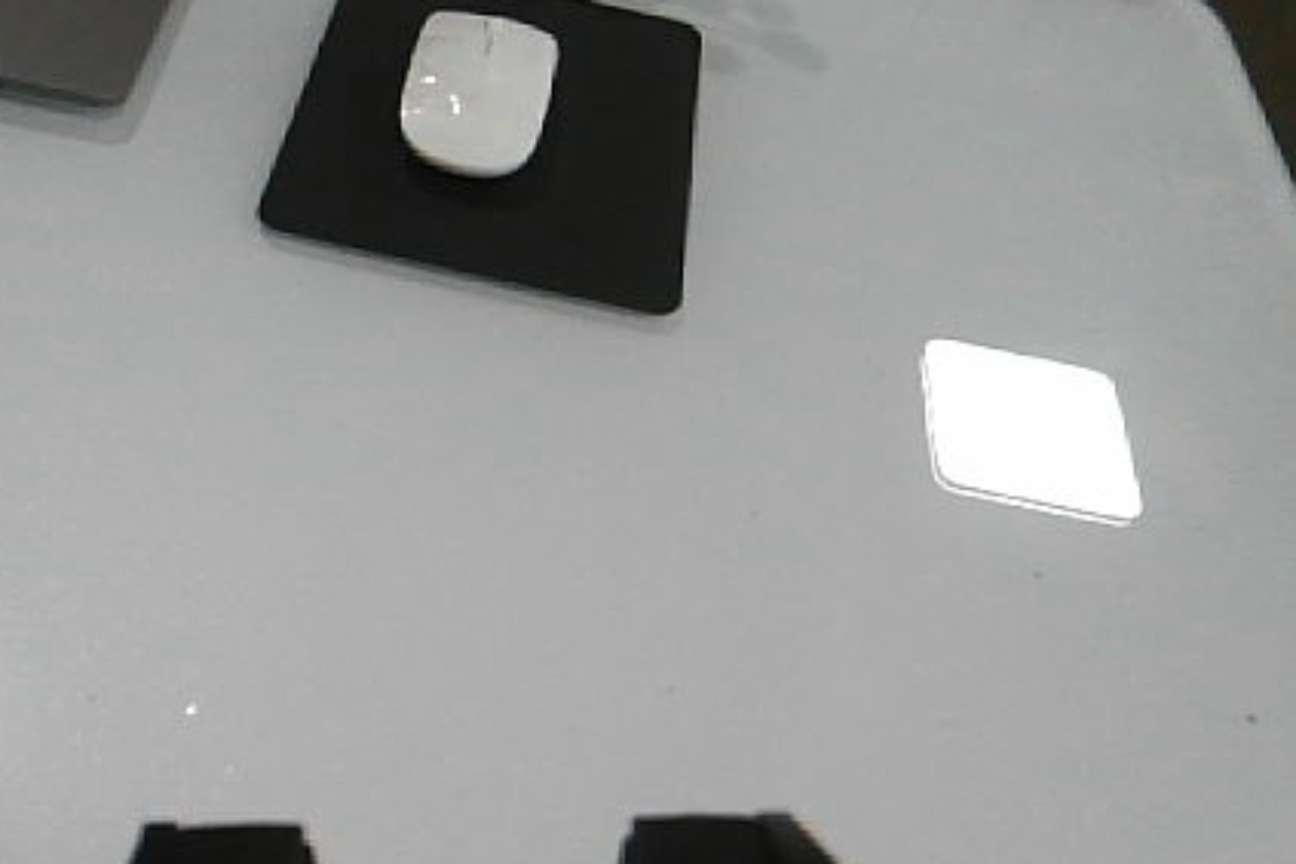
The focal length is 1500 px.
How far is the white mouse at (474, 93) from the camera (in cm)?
60.4
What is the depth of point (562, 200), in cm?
60.1
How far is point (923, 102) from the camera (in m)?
0.694
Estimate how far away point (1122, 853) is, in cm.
44.7
